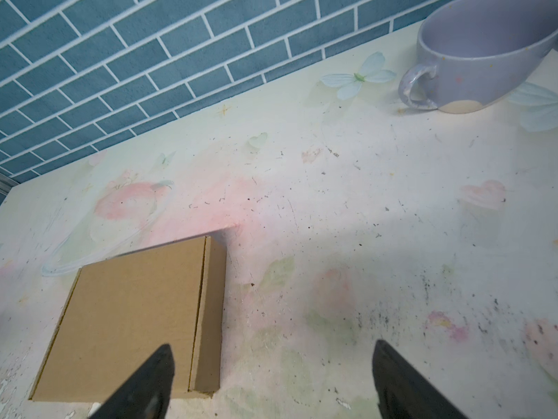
is the lilac cup at 486,61 nearer to camera compared to pixel 9,194
(yes/no)
Answer:
yes
How far away does the box at 135,319 sit from the point where this was shot?
Answer:
Approximately 24.4 cm.
Relative to the camera, is pixel 509,142 nearer than pixel 347,316? (yes/no)
Answer:
no
Which lies at a shorter distance from the camera: pixel 24,386 or pixel 140,325?
Answer:
Pixel 140,325 is the nearer one.
Distance of pixel 250,20 from the lens?
Answer:
43.0 cm.
From this vantage point, how far off is pixel 484,100?
Answer:
26.6 cm or so.
